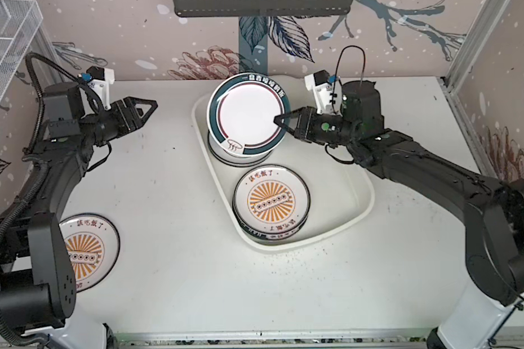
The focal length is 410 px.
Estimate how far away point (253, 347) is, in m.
0.802
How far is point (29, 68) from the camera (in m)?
0.694
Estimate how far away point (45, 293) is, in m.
0.459
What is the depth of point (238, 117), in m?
0.886
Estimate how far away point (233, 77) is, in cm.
88.6
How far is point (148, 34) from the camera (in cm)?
114.5
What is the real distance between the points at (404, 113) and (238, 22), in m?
0.537
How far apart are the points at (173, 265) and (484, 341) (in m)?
0.573
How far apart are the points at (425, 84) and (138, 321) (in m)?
0.996
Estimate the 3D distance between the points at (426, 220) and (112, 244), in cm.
71.1
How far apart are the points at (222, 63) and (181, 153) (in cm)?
31.5
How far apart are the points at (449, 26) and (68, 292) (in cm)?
111.0
